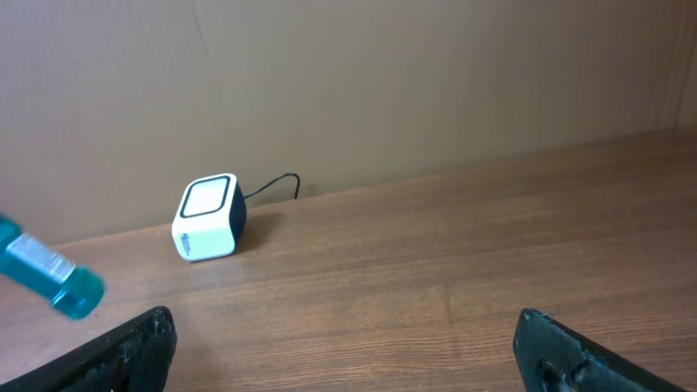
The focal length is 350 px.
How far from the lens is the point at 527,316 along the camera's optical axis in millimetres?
90

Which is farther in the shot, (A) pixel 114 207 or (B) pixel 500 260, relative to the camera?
(A) pixel 114 207

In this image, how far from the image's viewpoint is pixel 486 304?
0.333 metres

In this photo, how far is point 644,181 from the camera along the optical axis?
457 mm

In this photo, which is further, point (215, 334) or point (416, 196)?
point (416, 196)

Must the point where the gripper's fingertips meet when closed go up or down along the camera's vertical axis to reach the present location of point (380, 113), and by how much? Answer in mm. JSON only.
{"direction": "up", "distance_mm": 172}

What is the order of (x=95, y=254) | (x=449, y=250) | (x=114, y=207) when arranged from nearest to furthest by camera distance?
(x=449, y=250)
(x=95, y=254)
(x=114, y=207)

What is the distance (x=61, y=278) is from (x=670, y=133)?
84.3 centimetres

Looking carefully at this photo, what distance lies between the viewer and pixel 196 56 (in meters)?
0.568

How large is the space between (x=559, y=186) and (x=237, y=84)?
0.517 meters

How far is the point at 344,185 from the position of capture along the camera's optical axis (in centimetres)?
65.9

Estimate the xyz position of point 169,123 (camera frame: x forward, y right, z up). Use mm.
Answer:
(619, -309, 126)

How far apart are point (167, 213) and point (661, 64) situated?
2.935 feet

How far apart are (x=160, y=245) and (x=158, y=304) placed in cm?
17.9

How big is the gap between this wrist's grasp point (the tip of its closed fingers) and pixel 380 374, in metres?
0.228

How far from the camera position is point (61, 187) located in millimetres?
681

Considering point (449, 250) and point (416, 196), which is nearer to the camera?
point (449, 250)

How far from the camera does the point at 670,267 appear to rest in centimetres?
32.4

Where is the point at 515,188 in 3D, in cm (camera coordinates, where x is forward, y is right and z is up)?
(51.2, 24.8, 0.9)

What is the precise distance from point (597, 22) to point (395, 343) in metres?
0.555

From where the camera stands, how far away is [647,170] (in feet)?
1.577

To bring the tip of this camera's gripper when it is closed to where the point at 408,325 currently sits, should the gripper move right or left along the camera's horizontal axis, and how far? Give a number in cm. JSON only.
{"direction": "right", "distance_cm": 6.0}

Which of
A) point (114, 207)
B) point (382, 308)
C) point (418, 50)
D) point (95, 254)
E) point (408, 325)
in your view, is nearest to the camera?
point (408, 325)

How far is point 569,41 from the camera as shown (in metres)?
0.538

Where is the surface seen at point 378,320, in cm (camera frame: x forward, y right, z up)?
(34.4, 3.2, -12.2)

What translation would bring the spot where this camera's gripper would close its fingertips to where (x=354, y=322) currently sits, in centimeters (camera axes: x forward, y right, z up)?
(25.3, 0.9, -9.1)

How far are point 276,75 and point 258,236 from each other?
26.3 cm
